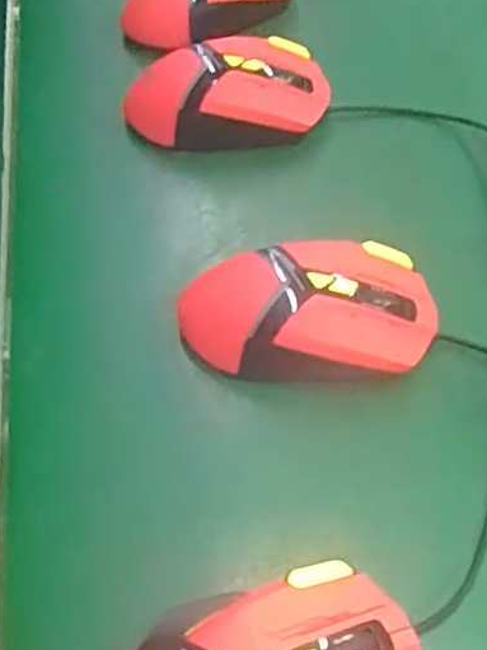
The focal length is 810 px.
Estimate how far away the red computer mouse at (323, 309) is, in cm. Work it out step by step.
Edges: (176, 314), (436, 306)
True span ≈ 12.7 cm
Apparent span = √((436 − 176)² + (314 − 306)²) = 260 px
Distance = focal length × true span ÷ apparent span = 810 × 12.7 ÷ 260 = 39.6 cm
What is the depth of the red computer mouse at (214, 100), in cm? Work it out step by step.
Edges: (122, 103), (330, 86)
True span ≈ 12.5 cm
Apparent span = √((330 − 122)² + (103 − 86)²) = 209 px
Distance = focal length × true span ÷ apparent span = 810 × 12.5 ÷ 209 = 48.4 cm
